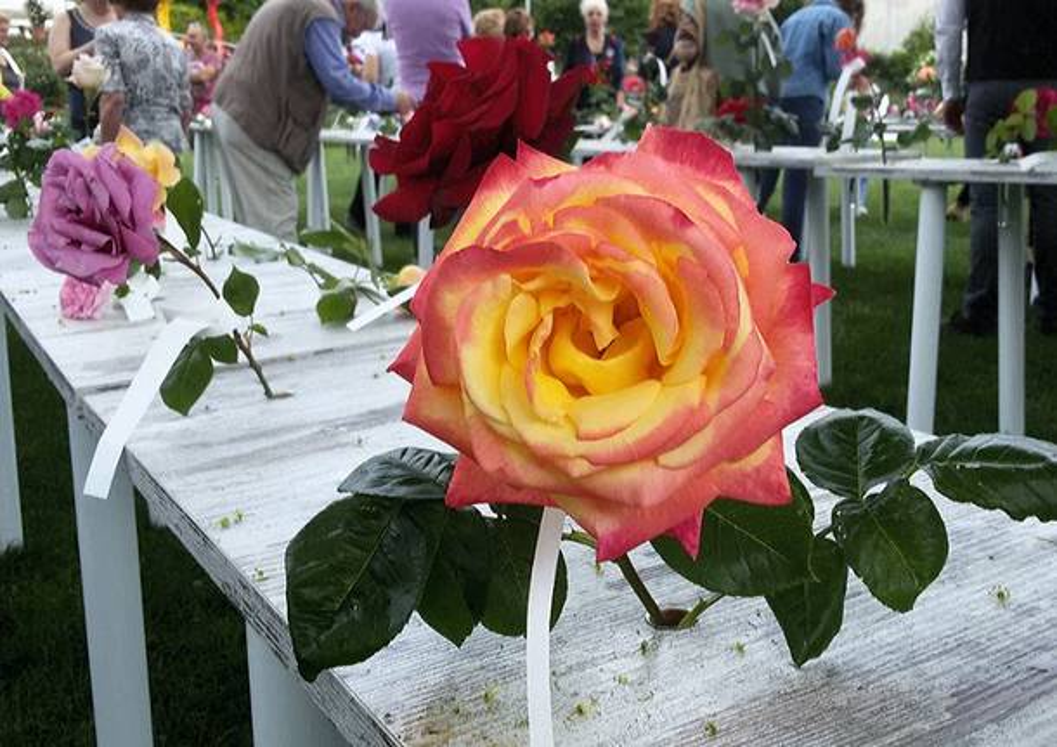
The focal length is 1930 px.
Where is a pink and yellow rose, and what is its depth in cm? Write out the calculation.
Position in the image: (616, 340)
Edges: (397, 371), (827, 292)
Size in the image = sqrt((827 - 397)^2 + (371 - 292)^2) = 437 px
Physical size: about 13.6 cm
Depth = focal length * physical size / size in the image = 1930 * 13.6 / 437 = 60.1 cm
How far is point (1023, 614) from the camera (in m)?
0.788
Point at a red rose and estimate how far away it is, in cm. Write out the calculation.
Position in the image: (473, 125)
Edges: (375, 208), (550, 59)
Size in the image = sqrt((550 - 375)^2 + (208 - 59)^2) = 230 px
Physical size: about 10.3 cm
Depth = focal length * physical size / size in the image = 1930 * 10.3 / 230 = 86.4 cm
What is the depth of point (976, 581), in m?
0.822
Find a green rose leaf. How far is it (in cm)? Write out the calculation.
Position in the image: (357, 578)
Edges: (298, 668), (411, 501)
Size in the image = sqrt((411 - 298)^2 + (668 - 501)^2) = 202 px
Physical size: about 7.1 cm
Depth = focal length * physical size / size in the image = 1930 * 7.1 / 202 = 67.8 cm
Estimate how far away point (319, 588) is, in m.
0.680
